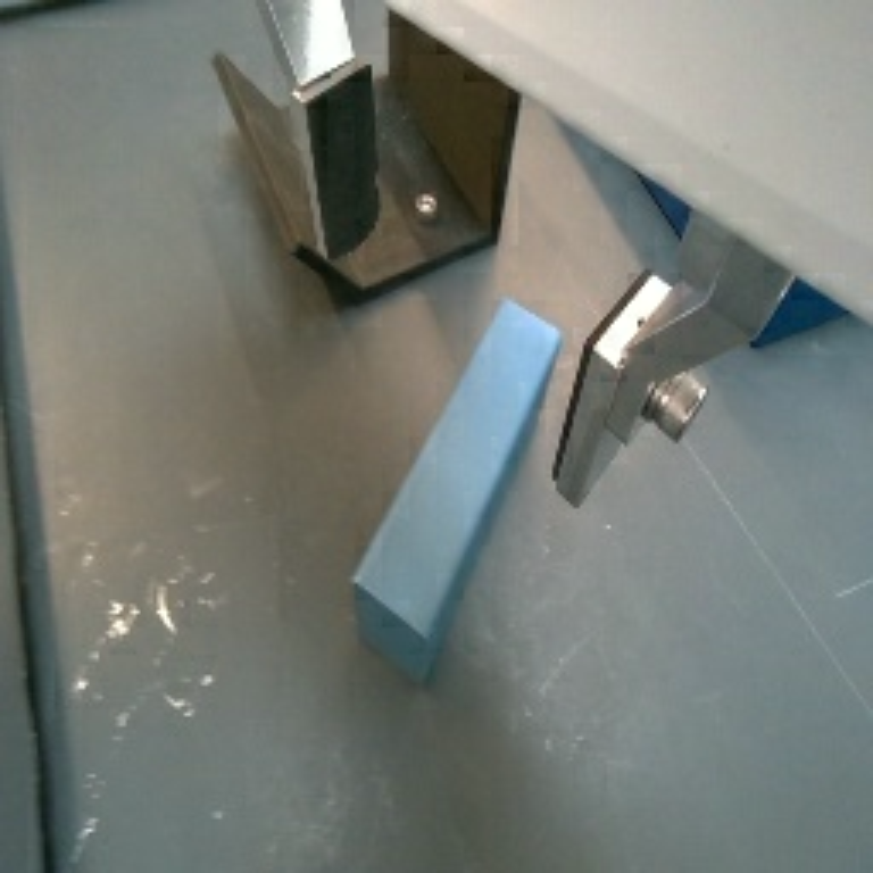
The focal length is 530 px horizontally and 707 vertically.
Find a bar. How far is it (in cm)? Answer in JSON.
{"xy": [462, 489], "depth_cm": 16.6}
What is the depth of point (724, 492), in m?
0.218
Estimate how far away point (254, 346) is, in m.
0.237
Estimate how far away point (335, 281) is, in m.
0.256
